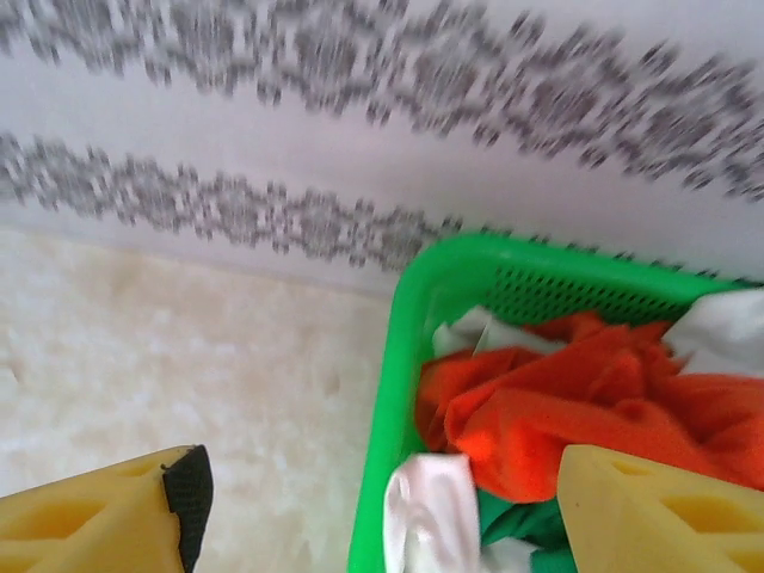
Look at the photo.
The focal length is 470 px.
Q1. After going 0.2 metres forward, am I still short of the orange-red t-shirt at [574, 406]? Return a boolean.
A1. false

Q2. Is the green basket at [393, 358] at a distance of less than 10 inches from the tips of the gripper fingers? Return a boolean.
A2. true

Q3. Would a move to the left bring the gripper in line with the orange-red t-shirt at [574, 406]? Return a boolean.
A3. false

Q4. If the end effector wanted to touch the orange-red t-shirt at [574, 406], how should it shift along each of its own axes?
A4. 0.081 metres to the right, 0.057 metres down and 0.088 metres forward

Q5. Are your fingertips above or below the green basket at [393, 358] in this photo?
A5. below

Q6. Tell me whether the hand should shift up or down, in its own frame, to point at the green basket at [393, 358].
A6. down

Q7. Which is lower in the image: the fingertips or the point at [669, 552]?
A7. the point at [669, 552]

